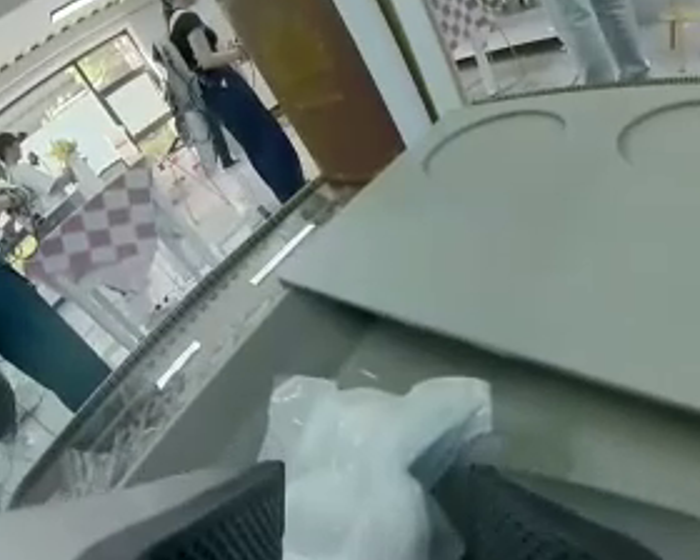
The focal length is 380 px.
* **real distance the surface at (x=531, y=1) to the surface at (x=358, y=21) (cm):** 406.8
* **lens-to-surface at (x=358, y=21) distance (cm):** 22.7
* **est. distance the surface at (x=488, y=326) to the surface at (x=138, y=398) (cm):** 30.5
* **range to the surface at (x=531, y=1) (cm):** 291.0
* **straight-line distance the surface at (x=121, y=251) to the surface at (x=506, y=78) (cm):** 253.5
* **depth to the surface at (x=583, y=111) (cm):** 16.2
